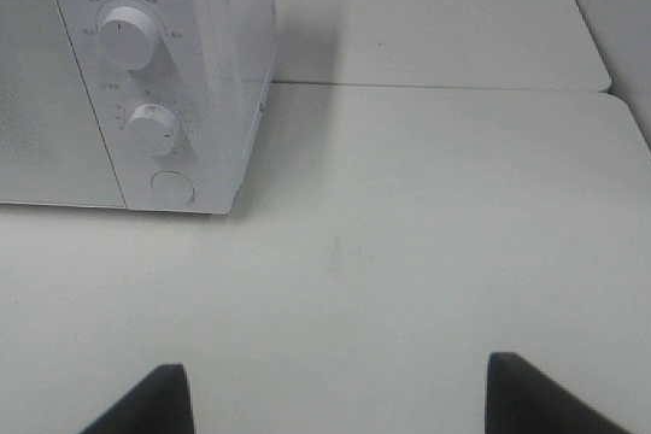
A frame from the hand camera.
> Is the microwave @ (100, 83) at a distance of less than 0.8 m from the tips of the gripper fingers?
Yep
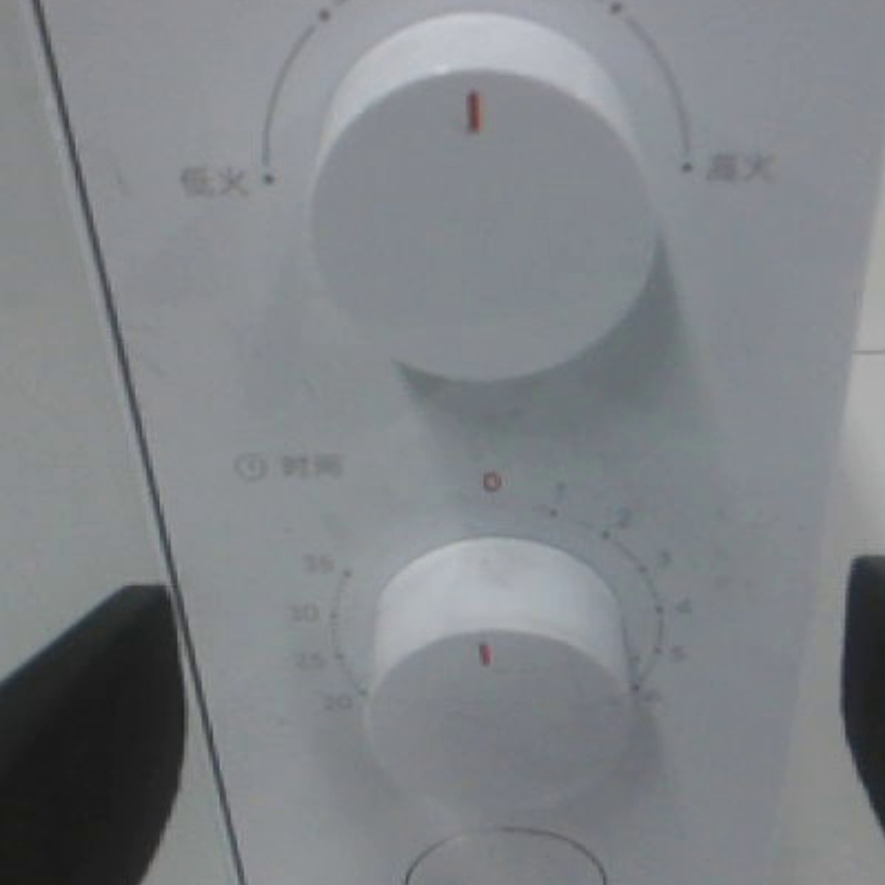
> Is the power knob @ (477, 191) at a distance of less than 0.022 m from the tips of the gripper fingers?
Nope
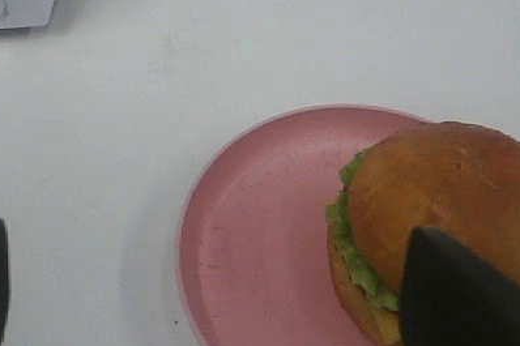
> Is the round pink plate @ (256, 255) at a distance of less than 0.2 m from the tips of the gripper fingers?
Nope
